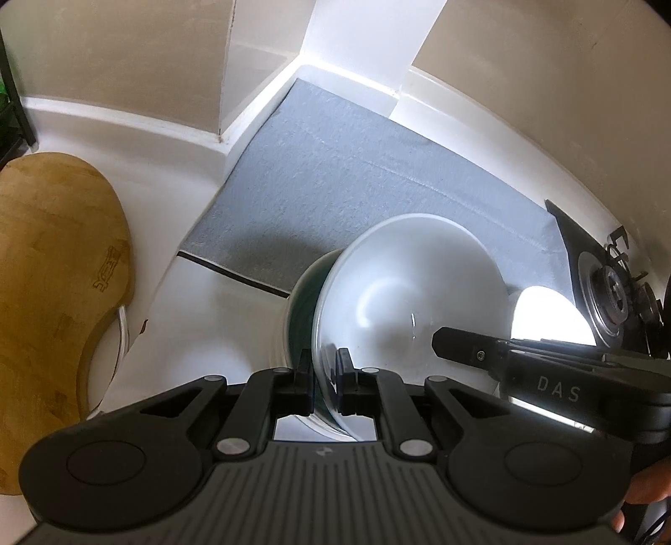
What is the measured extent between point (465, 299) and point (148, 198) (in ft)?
0.913

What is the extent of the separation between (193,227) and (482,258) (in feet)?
0.749

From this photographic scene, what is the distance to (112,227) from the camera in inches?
8.64

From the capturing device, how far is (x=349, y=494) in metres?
0.047

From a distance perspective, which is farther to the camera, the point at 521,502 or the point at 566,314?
the point at 566,314

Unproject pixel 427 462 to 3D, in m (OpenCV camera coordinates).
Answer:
(0.022, 0.038, 0.056)

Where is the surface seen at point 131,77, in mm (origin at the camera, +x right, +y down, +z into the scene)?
(-178, -191, 201)

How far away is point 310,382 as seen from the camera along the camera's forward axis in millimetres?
108

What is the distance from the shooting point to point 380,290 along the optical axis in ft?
0.627

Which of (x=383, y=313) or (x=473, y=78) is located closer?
(x=383, y=313)

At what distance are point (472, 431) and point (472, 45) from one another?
0.579m

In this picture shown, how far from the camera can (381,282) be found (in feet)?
0.621

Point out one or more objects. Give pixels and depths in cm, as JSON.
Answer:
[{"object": "grey mat", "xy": [336, 176], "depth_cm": 31.8}]

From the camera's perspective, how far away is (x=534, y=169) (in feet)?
1.712

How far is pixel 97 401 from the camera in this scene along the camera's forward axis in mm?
170

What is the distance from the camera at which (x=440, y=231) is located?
0.172m

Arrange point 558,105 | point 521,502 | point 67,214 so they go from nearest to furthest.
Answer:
point 521,502
point 67,214
point 558,105
